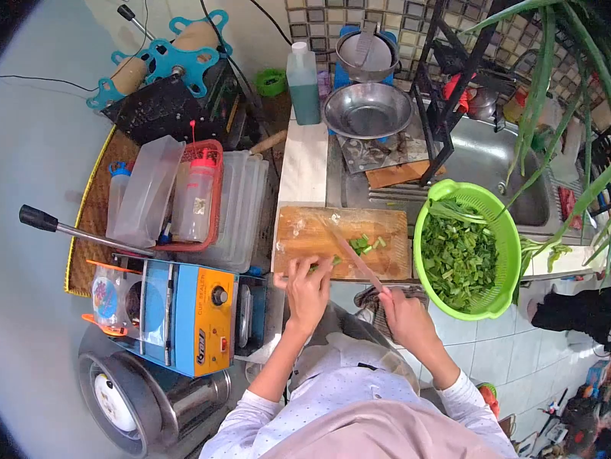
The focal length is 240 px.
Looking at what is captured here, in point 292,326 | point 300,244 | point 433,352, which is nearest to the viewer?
point 433,352

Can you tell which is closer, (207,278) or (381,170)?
(207,278)

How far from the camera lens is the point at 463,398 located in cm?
23.1

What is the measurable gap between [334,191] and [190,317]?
0.393 meters

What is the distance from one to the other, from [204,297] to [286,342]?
16.2 cm

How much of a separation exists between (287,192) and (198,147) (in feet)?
0.812

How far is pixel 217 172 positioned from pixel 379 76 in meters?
0.374

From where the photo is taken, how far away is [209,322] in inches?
14.79

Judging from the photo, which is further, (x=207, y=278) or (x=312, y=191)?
(x=312, y=191)

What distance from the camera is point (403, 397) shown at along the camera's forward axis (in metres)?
0.236

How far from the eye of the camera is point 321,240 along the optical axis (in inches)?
17.02

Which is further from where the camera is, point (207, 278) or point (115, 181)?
point (115, 181)

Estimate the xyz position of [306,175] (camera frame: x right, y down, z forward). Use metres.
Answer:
(0.002, -0.126, 0.539)

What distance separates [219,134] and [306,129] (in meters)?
0.220

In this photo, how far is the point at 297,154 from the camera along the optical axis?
554 millimetres

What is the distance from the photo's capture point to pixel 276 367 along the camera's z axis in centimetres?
34.5

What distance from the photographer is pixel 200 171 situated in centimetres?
47.0

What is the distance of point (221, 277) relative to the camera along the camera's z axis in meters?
0.429

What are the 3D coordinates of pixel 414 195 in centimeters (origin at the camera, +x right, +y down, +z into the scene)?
(26.1, -8.4, 51.5)

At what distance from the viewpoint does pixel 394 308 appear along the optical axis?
1.082ft

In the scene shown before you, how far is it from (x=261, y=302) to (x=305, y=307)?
0.998 ft

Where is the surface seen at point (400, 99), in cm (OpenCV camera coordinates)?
(19.9, -27.9, 41.5)

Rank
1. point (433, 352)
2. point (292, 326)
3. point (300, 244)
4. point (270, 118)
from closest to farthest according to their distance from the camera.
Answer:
point (433, 352) → point (292, 326) → point (300, 244) → point (270, 118)
